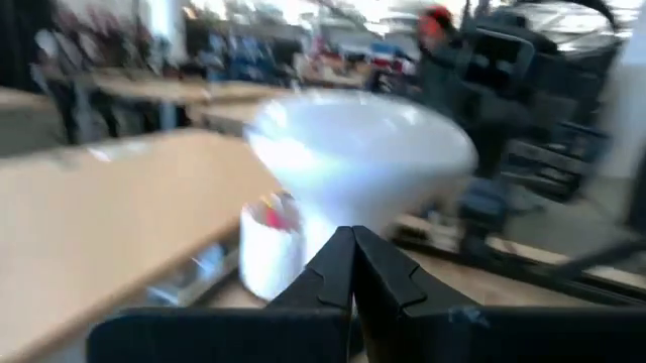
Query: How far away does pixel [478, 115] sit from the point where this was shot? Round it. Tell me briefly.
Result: From the lens, pixel [478, 115] is about 23 centimeters away.
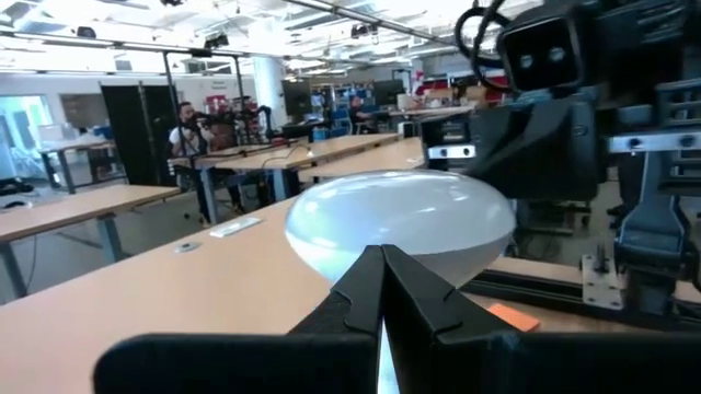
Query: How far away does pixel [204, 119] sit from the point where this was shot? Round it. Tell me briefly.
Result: From the lens, pixel [204, 119] is about 345 centimeters away.
